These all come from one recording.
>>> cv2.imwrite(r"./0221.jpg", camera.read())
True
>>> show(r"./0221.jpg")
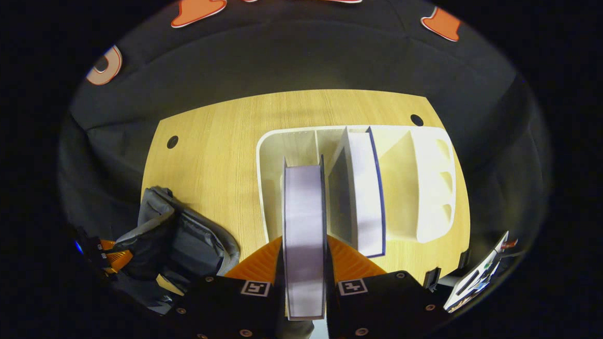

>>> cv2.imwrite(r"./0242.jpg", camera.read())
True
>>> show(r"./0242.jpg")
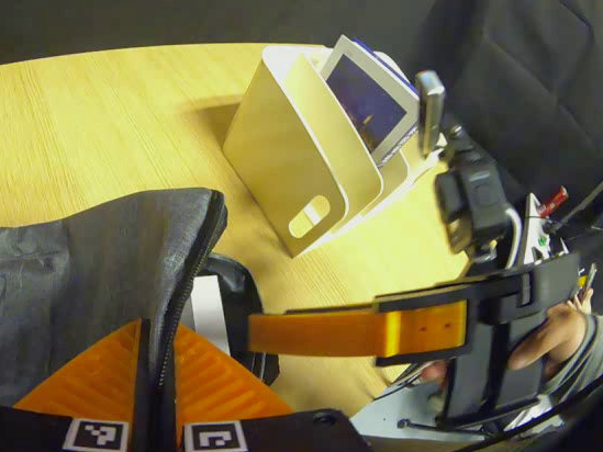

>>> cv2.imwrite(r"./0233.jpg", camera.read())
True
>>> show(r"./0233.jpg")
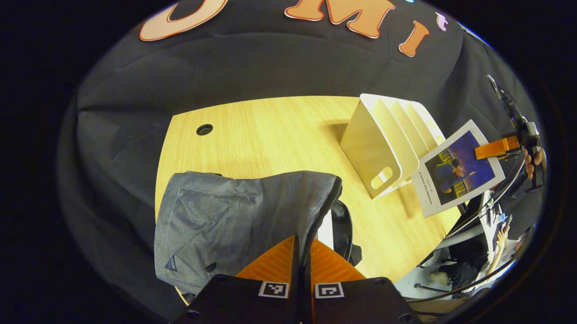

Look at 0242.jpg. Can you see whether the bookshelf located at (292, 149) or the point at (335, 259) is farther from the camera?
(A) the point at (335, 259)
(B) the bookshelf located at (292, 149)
(A)

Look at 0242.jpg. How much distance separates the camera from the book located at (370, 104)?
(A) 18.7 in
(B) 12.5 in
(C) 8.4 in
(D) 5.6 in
(A)

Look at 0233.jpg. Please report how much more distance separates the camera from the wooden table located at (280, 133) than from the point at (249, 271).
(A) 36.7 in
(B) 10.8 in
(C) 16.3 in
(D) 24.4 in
(C)

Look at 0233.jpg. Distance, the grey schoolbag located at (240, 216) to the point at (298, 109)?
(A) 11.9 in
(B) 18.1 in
(B)

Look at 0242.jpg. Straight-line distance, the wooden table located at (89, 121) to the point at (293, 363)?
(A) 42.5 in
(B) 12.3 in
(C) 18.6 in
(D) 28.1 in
(C)

